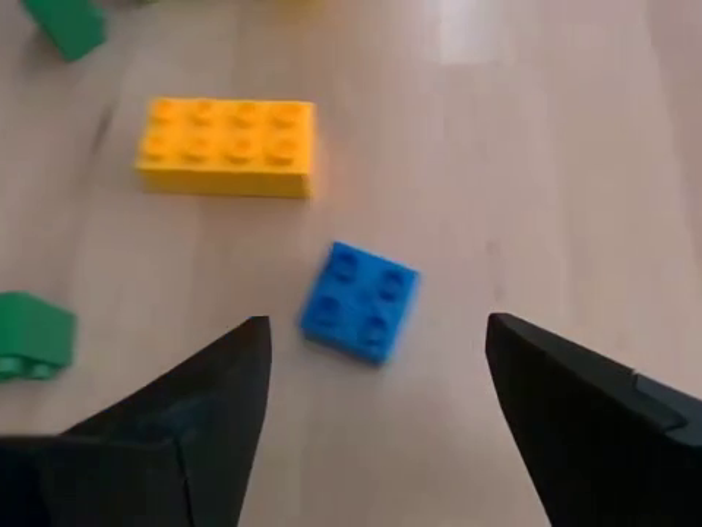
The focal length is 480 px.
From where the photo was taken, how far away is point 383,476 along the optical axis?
0.504 ft

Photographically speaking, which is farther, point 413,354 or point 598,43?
point 598,43

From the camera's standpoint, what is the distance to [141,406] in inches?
2.46

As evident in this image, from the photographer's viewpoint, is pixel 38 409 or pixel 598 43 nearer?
pixel 38 409

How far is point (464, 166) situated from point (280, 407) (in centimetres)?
11.7

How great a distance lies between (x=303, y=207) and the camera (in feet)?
0.612

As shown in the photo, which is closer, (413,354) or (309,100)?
(413,354)

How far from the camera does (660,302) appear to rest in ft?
0.571

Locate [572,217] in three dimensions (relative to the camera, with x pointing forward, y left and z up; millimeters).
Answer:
(186, -85, 18)

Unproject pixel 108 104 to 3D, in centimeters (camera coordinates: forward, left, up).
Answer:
(20.3, 10.6, 7.0)

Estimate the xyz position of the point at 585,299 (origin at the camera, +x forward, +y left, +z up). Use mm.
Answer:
(174, -85, -13)

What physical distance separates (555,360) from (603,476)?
0.061ft

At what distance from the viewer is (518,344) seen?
0.093 metres

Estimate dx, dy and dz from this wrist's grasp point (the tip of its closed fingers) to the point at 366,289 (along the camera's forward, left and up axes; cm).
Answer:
(4.6, 0.1, 1.0)

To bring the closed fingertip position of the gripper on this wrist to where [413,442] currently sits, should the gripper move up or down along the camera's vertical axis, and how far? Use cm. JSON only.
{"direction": "down", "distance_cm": 4.1}

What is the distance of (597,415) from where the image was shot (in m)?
0.071

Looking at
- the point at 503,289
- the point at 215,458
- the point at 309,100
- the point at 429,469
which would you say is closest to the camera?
the point at 215,458

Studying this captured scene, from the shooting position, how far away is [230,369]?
7.4 centimetres

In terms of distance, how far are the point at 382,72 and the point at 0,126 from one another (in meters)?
0.168

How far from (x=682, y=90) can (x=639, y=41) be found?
0.096ft

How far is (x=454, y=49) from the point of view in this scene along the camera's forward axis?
0.214m

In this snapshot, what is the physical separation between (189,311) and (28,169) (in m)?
0.097

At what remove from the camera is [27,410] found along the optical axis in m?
0.159

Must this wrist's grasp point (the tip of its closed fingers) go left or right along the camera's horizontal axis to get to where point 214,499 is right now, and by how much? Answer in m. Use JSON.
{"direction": "left", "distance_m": 0.026}

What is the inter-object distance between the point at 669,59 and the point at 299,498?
235 mm

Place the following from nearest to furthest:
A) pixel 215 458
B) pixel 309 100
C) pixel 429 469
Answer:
pixel 215 458, pixel 429 469, pixel 309 100

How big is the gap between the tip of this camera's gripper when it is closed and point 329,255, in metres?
0.055
